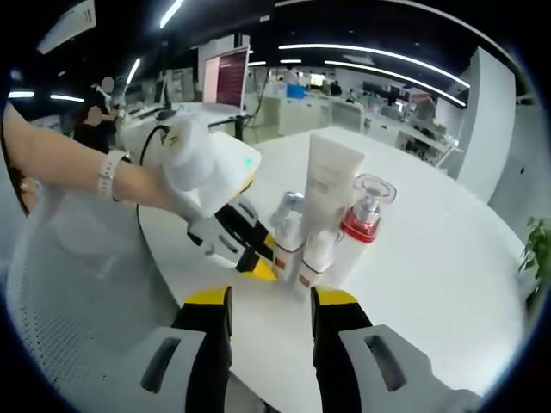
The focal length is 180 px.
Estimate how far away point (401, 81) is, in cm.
290.3
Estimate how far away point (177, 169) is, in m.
0.106
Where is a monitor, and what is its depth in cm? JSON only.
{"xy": [226, 68], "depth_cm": 50.5}
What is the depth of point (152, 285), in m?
0.219
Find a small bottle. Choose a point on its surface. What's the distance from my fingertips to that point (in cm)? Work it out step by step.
Where the fingertips would meet: pixel (287, 281), depth ~ 12.8 cm
Small bottle: pixel (287, 232), depth ~ 17.3 cm
Ahead = object depth - fingertip depth = 17.3 - 12.8 = 4.5 cm
Right of the fingertips ~ 0.4 cm
Down from the fingertips ~ -3.1 cm
Total distance = sqrt(ahead**2 + right**2 + down**2) = sqrt(4.5**2 + 0.4**2 + (-3.1)**2) = 5.5 cm
